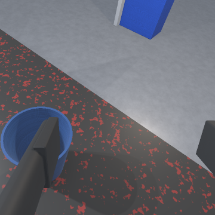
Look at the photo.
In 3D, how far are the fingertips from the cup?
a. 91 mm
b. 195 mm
b
